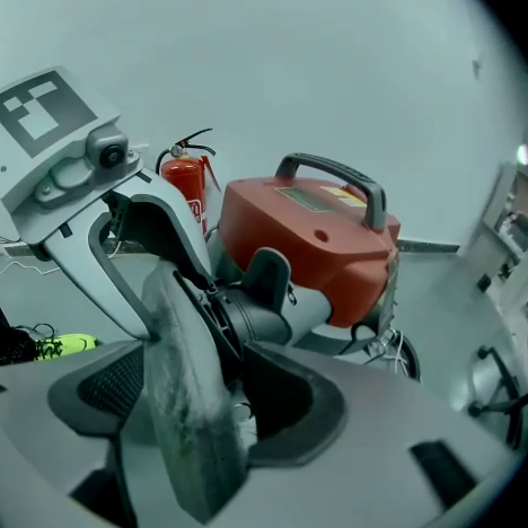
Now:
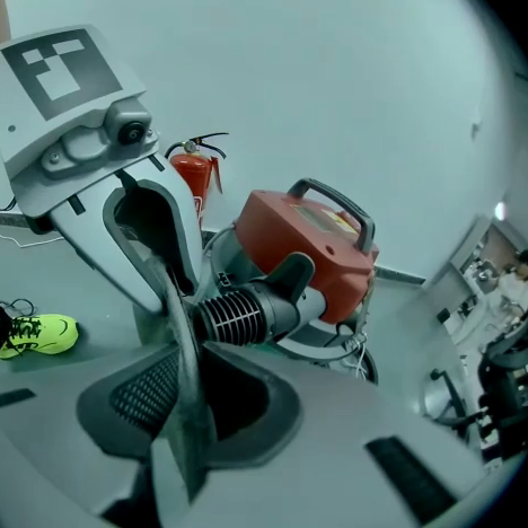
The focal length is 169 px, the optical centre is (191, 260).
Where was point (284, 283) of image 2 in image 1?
[263, 288]
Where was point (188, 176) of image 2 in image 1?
[181, 181]
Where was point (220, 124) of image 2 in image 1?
[206, 121]
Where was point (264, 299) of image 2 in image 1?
[235, 311]
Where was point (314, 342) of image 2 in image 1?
[327, 350]
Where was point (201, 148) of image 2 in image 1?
[188, 150]
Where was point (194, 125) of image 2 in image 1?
[179, 129]
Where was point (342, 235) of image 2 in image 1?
[346, 212]
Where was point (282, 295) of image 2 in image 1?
[262, 302]
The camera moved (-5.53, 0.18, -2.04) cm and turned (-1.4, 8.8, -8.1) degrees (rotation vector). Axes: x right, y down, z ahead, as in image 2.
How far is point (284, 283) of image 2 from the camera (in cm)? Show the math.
Same point in image 1: (263, 288)
Lens distortion: too large to triangulate
Depth by eye ≈ 14.4 cm
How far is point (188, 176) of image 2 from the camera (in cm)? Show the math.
Same point in image 1: (181, 181)
Lens distortion: small
With the camera's turn undone = (181, 181) rotated by (1.4, -8.8, 8.1) degrees = (166, 172)
Disparity in x = 166 - 188 = -22 px
Pixels from centre = 166 - 191 = -25 px
Depth = (focal length × move right - pixels from centre × move ahead) / disparity = (169 × (-5.53) - (-25) × (-2.04)) / (-22) = (-934.57 - 51) / (-22) = -985.57 / (-22) = 44.8 cm
